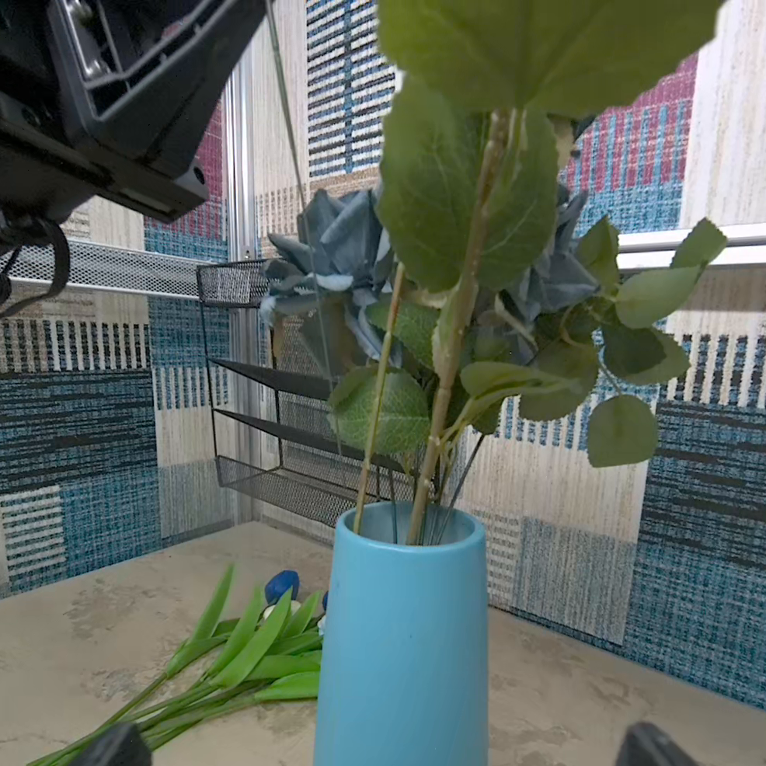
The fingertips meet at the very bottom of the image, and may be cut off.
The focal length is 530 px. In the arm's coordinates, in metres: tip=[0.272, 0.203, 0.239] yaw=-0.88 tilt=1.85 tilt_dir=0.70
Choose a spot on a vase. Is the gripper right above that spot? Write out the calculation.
Vase: pixel (399, 686)
Where the gripper would land: below the image
Error right in the image: about 0.011 m
Error up in the image: about 0.122 m
Image right, in the arm's axes = (cos(yaw), sin(yaw)) = (cos(-0.88), sin(-0.88)) = (0.637, -0.771)
Image up, in the arm's axes = (-sin(yaw), cos(yaw)) = (0.771, 0.637)
Move = error right * image right + error up * image up = 0.011 * (0.637, -0.771) + 0.122 * (0.771, 0.637) = (0.101, 0.069) m
Target = tip + move = (0.272, 0.203) + (0.101, 0.069) = (0.373, 0.272) m
Distance to move = sqrt(0.101^2 + 0.069^2) = 0.122 m
Lined up (within 0.02 m)? 0.122 >= 0.02, so no
